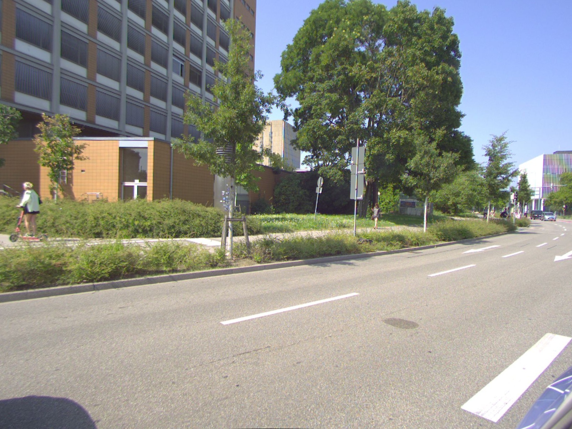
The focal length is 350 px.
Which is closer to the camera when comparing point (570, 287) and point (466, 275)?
point (570, 287)

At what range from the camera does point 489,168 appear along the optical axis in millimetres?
25381

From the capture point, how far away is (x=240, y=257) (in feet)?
31.3

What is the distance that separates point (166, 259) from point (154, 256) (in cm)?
26

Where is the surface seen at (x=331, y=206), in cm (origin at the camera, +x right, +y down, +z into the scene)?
(523, -91, 4151)

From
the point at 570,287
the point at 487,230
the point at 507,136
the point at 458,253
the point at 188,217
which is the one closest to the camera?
the point at 570,287

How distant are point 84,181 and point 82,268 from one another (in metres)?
18.4

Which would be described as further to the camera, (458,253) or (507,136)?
(507,136)

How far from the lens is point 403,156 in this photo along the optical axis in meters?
30.6

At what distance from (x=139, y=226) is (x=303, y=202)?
24534 mm

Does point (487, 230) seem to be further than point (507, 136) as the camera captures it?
No

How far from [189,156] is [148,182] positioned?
529 inches

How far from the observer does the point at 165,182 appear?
72.5ft

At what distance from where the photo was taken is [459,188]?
58.7 meters

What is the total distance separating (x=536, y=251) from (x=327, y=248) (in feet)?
28.4

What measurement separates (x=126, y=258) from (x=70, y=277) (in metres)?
1.04

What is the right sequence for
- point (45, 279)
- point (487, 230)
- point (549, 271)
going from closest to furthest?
1. point (45, 279)
2. point (549, 271)
3. point (487, 230)

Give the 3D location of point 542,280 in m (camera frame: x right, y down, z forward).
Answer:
(5.73, 1.42, 8.15)

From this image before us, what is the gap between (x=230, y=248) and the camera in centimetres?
878

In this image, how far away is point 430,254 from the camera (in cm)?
1275

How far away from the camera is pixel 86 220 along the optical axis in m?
13.5

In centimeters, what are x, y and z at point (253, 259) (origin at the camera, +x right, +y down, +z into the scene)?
(-87, 113, 940)

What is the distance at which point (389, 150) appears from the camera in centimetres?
2526
